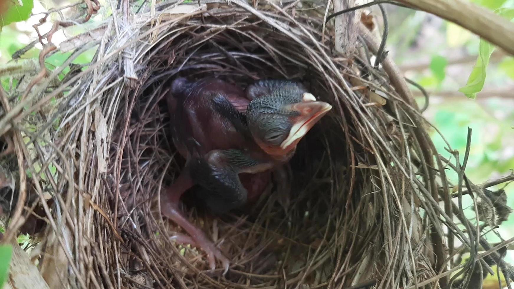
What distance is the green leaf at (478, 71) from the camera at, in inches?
6.0 in
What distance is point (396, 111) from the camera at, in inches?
6.5 in
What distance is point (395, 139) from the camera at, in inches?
6.6 in
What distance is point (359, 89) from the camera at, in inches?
6.7 in
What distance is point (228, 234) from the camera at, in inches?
8.5 in
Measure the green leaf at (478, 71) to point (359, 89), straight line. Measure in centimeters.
4.2 cm
